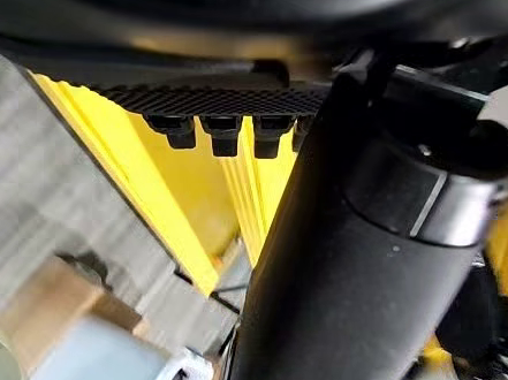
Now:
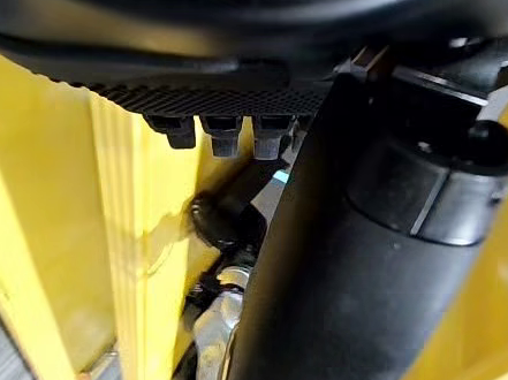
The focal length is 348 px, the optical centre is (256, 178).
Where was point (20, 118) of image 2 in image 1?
out of view
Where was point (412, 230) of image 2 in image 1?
on the gripper
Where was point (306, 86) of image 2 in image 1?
on the gripper
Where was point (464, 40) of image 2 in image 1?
on the gripper
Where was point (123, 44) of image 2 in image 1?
on the gripper
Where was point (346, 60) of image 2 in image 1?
on the gripper
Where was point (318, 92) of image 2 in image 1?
on the gripper
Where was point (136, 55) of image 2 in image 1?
on the gripper
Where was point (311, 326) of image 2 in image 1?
on the gripper
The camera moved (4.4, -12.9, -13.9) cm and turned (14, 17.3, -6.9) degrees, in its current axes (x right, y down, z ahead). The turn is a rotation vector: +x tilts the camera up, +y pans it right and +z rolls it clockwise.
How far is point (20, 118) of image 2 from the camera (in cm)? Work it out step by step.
In image 1: out of view, so can't triangulate
Depth ≈ 64.2 cm
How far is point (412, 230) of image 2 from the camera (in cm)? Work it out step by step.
In image 1: it moves with the camera, so can't triangulate
Depth ≈ 5.7 cm
